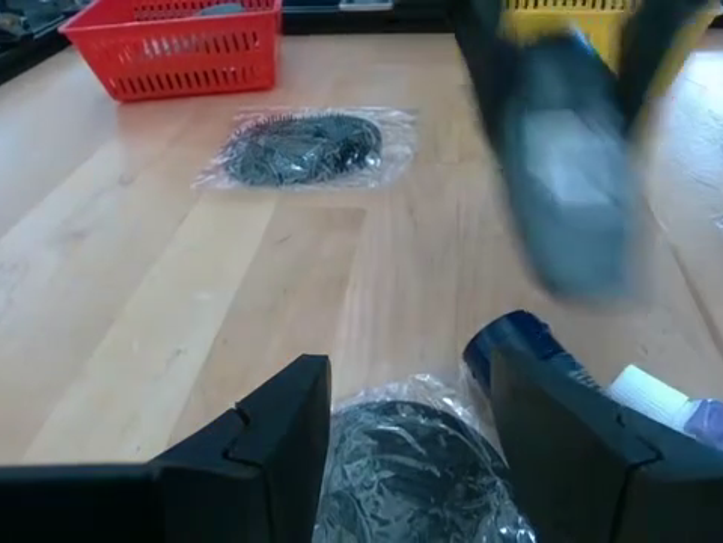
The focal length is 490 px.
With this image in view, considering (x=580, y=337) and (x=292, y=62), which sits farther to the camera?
(x=292, y=62)

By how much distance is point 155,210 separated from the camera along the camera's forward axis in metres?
0.263

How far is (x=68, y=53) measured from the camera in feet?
1.583

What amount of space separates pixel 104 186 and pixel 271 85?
15.1 cm

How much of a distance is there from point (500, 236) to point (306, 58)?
0.930ft

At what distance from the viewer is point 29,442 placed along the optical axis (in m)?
0.163

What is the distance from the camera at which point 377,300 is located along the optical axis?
202 millimetres

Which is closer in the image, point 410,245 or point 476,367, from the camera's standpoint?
point 476,367

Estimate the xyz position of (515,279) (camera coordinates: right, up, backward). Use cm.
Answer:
(6.5, -0.4, -20.7)

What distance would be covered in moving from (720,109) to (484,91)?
232 millimetres

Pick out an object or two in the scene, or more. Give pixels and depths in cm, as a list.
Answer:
- wrapped dark packet [374,438]: 15.3 cm

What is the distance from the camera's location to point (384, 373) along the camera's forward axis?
17.6cm

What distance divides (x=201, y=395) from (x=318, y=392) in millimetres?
102

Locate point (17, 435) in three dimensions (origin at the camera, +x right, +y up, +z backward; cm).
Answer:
(-11.9, -5.6, -16.6)

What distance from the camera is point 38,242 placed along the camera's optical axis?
248 mm

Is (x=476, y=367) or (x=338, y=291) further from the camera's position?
(x=338, y=291)

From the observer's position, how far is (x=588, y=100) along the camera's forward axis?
0.514 ft

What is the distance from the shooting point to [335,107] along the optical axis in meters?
0.345
